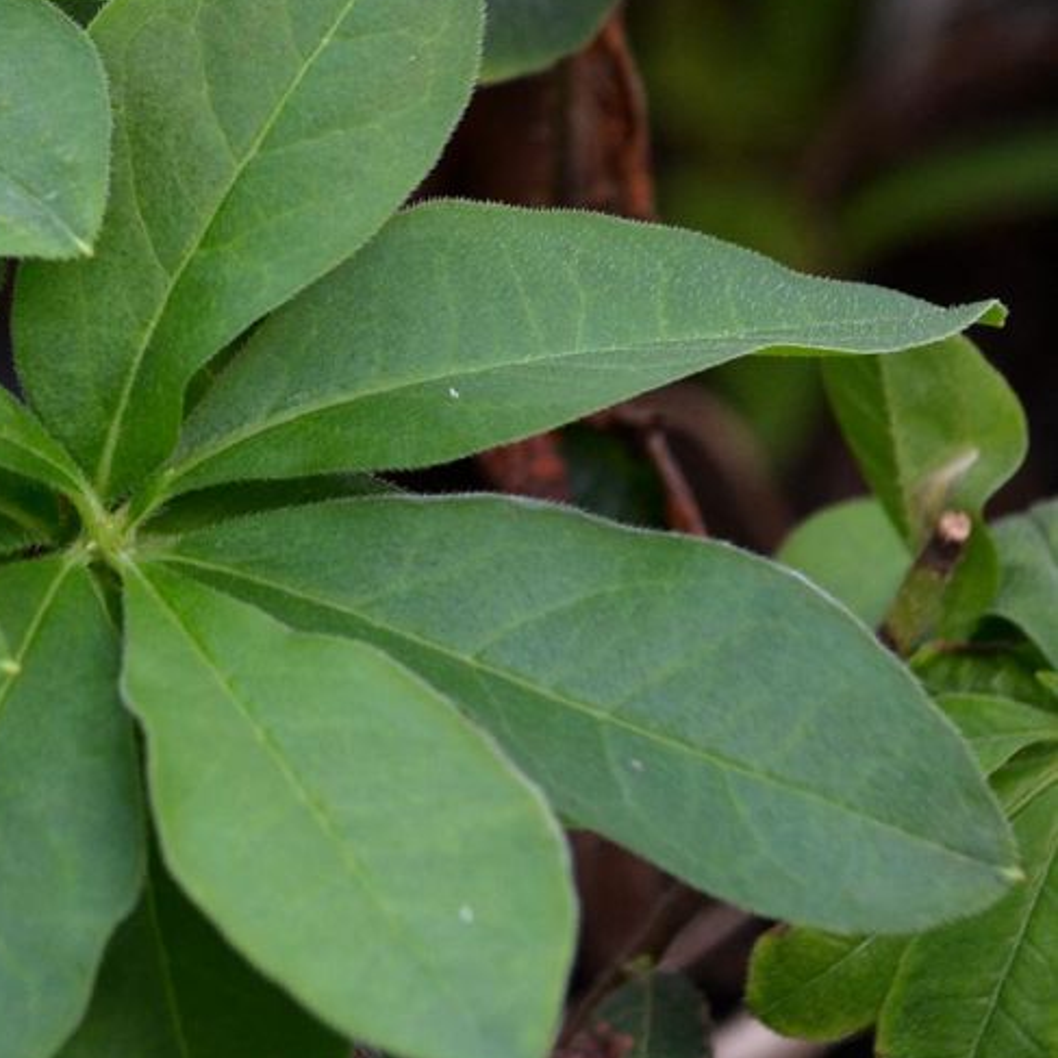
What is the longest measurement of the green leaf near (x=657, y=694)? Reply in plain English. 74 mm or so.
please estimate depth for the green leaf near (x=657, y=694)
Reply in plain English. About 284 mm from the camera.
